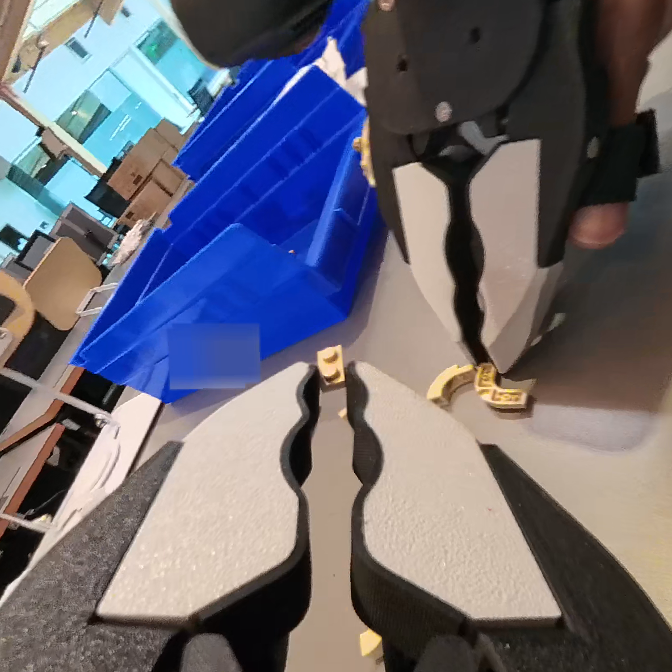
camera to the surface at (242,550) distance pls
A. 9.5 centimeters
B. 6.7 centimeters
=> B. 6.7 centimeters
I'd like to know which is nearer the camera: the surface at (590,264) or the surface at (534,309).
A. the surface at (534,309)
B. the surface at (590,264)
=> A. the surface at (534,309)
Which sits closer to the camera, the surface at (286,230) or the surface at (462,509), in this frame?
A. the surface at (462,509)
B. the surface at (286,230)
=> A. the surface at (462,509)
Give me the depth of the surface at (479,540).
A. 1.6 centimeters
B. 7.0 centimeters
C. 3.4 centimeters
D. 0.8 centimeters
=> B. 7.0 centimeters
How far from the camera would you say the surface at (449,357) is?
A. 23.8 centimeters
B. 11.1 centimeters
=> A. 23.8 centimeters
